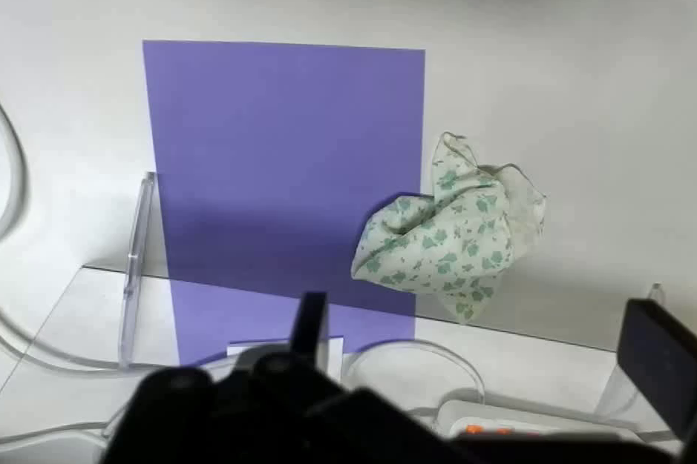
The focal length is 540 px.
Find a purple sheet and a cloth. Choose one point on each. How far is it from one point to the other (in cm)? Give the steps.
Purple sheet: pixel (288, 120), depth ~ 52.1 cm
Cloth: pixel (443, 239), depth ~ 54.5 cm
Offset in the image plane ~ 18.9 cm
Depth offset = 54.5 - 52.1 = 2.4 cm
Straight-line distance = sqrt(offset in the image plane**2 + depth offset**2) = sqrt(18.9**2 + 2.4**2) = 19.1 cm
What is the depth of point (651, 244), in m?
0.674
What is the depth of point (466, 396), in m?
0.679
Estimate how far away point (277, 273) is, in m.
0.567
